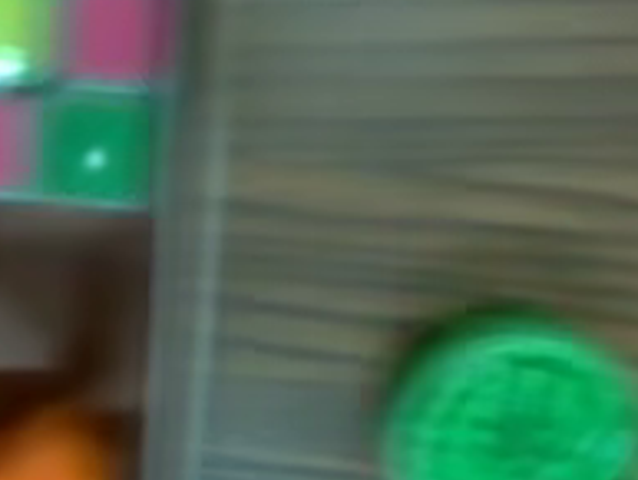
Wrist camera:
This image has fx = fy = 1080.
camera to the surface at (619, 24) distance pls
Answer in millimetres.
About 235 millimetres
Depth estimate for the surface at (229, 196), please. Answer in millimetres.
About 234 millimetres
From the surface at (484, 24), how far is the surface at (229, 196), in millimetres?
About 65 millimetres
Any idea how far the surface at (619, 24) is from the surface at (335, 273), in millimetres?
About 79 millimetres
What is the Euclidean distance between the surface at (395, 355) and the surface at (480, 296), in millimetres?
About 23 millimetres
